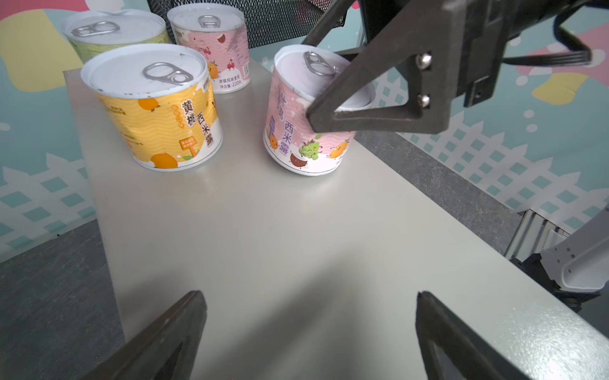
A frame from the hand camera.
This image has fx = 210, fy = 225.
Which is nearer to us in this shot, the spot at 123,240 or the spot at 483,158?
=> The spot at 123,240.
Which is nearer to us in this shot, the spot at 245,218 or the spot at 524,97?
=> The spot at 245,218.
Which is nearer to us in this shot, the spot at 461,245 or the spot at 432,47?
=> The spot at 432,47.
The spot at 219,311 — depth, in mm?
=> 116 millimetres.
